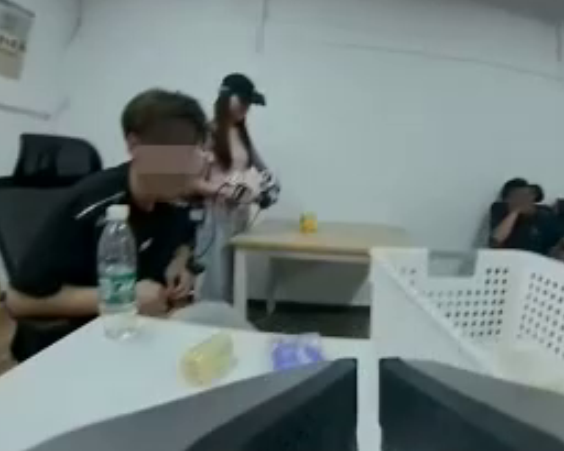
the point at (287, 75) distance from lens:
2.44 metres.
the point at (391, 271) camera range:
0.32 metres.
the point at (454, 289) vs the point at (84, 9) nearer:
The point at (454, 289).
